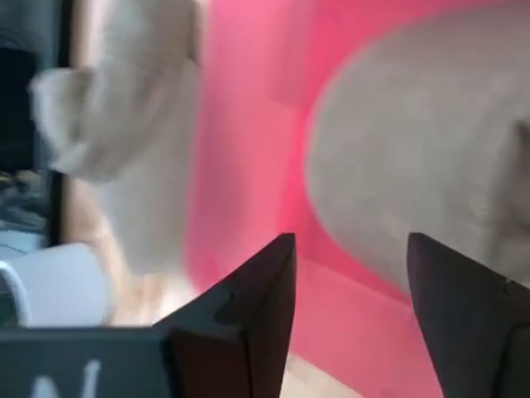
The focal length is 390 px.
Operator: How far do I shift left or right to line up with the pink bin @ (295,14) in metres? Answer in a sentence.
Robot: For the fingers to line up with the pink bin @ (295,14), the hand should shift 0.024 m to the left.
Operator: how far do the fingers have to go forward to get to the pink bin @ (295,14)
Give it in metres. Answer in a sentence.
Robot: Projected onto the approach axis, the distance from the fingertips to the pink bin @ (295,14) comes to 0.154 m.
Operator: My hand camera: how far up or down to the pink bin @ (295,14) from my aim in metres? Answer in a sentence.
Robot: Seen from the wrist camera, the pink bin @ (295,14) sits off the gripper axis vertically, at 0.072 m up.
